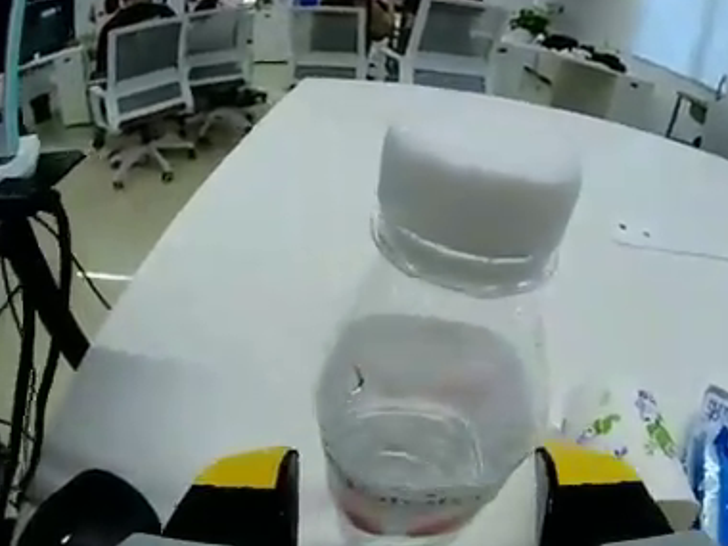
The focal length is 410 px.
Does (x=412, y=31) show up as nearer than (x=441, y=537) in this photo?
No

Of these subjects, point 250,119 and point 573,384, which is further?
point 250,119

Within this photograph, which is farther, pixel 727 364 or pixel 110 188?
pixel 110 188

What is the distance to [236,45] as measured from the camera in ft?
7.906

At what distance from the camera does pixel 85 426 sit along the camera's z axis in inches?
7.36

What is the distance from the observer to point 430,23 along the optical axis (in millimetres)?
1568

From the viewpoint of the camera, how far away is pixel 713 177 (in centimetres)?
64.9

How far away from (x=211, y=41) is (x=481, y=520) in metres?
2.900

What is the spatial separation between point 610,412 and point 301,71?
7.714ft

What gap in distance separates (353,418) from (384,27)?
2465 millimetres

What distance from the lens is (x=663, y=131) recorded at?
2.607m

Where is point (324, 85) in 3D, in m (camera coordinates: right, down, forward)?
(-0.095, -0.406, 0.815)

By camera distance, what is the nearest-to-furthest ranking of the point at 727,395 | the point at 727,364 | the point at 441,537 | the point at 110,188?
1. the point at 441,537
2. the point at 727,395
3. the point at 727,364
4. the point at 110,188

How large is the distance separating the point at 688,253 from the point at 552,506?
0.466 meters

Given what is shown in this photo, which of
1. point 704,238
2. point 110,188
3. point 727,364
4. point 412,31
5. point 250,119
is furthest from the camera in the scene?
point 250,119

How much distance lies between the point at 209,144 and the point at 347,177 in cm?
236.4

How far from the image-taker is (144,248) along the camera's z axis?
5.175 ft

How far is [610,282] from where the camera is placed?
31.8cm

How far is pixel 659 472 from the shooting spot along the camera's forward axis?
11.6cm

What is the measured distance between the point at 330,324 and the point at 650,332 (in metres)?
0.255

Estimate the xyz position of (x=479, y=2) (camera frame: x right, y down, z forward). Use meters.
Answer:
(0.480, -1.225, 1.478)

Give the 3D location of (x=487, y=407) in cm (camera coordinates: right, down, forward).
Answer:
(2.4, 2.6, 7.3)

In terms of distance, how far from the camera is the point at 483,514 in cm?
16.6
